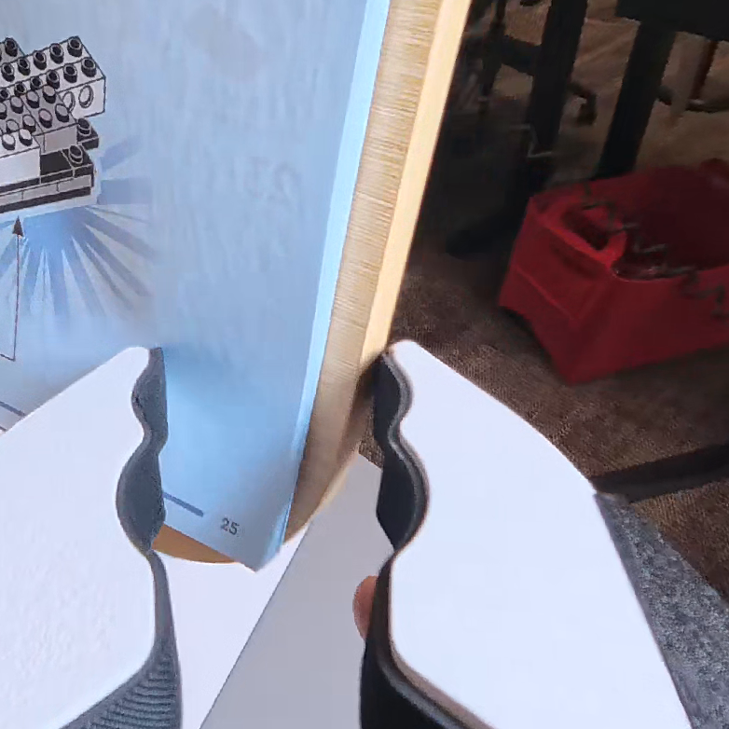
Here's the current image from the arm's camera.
Relative to the camera, pixel (642,342) sits at a depth of 1533 millimeters.
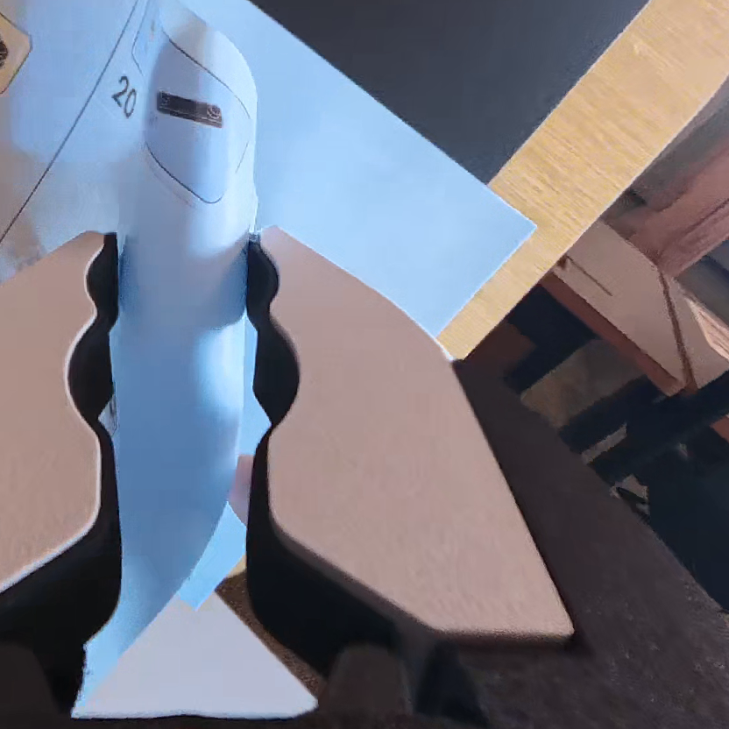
Relative to the camera, pixel (53,268) sits at a depth of 104 millimeters.
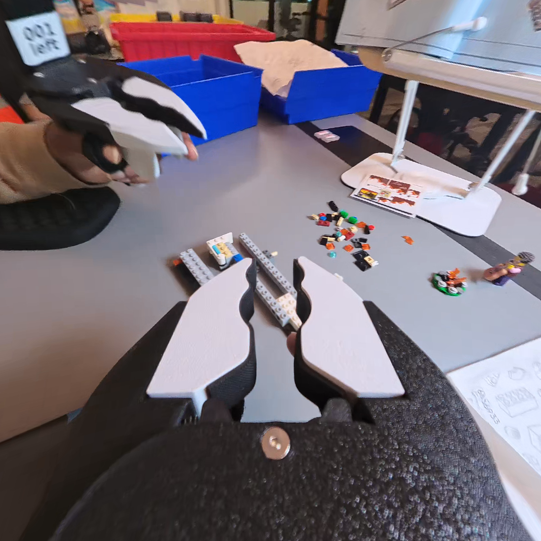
Relative to the camera, pixel (420,404) sits at a depth of 59 millimeters.
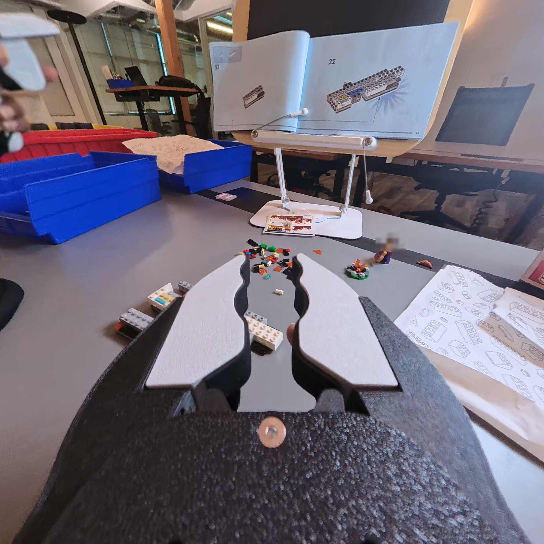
Relative to the camera, pixel (261,388) sits at a depth of 195 millimeters.
